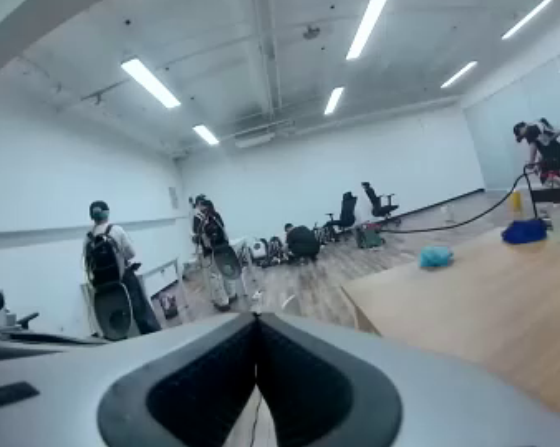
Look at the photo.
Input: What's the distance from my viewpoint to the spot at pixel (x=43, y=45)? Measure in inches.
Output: ~62.7 in
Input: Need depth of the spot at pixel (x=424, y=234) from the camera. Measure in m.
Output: ~4.150 m
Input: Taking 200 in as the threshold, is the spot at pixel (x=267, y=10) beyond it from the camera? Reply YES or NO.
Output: NO
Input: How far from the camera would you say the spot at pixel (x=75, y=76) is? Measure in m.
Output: ~2.271 m
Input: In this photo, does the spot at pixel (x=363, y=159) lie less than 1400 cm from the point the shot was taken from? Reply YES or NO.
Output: YES
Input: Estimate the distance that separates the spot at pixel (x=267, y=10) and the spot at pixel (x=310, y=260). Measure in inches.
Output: ~162.3 in
